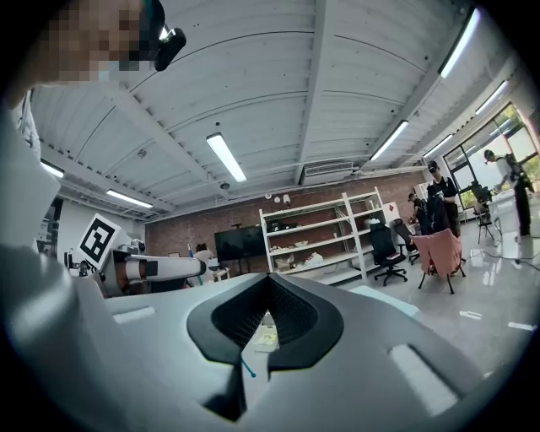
Prompt: distance camera the spot at pixel (x=259, y=119)
Answer in m. Roughly is fine.
Response: ~1.5 m.

Prompt: distance camera the spot at pixel (x=313, y=105)
Answer in m. Roughly is fine.
Response: ~1.2 m.

Prompt: distance camera the spot at pixel (x=331, y=194)
Answer in m. Roughly is fine.
Response: ~3.3 m.

Prompt: distance camera the spot at pixel (x=269, y=251)
Answer in m. Roughly is fine.
Response: ~2.6 m.

Prompt: distance camera the spot at pixel (x=322, y=108)
Answer in m. Roughly is fine.
Response: ~1.4 m.

Prompt: distance camera the spot at pixel (x=161, y=178)
Answer in m. Roughly is fine.
Response: ~2.2 m.

Prompt: What is the distance between the camera and the spot at pixel (x=347, y=178), in m? Roughly is fine.
Response: ~3.3 m.

Prompt: Compute the norm of the vector from the spot at pixel (x=347, y=178) to the spot at pixel (x=322, y=108). Answer in m. Roughly is fine.
Response: ~2.4 m.

